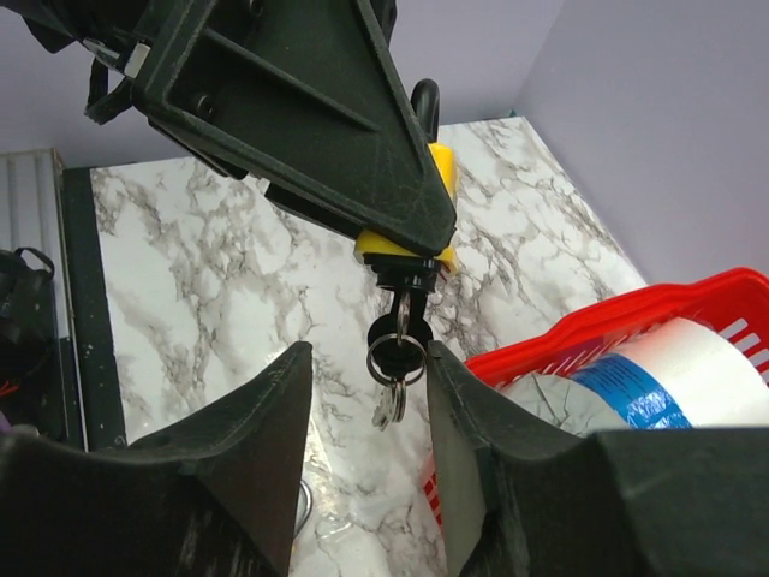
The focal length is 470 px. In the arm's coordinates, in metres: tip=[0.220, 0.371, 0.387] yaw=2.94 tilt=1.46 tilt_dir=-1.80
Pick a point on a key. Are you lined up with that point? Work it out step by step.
Key: at (398, 402)
Going straight down, the gripper lands at: (368, 353)
Gap right in the image ≈ 0.012 m
Gap up in the image ≈ -0.012 m
Image right, in the arm's axes = (cos(yaw), sin(yaw)) = (cos(2.94), sin(2.94)) = (-0.980, 0.200)
Image up, in the arm's axes = (-sin(yaw), cos(yaw)) = (-0.200, -0.980)
Move = gap right × image right + gap up × image up = 0.012 × (-0.980, 0.200) + (-0.012) × (-0.200, -0.980) = (-0.009, 0.014) m
Goal = tip + move = (0.220, 0.371) + (-0.009, 0.014) = (0.211, 0.385) m
Length of the move = √((-0.009)² + 0.014²) = 0.017 m
Lined up (within 0.02 m)? 0.017 < 0.02, so yes
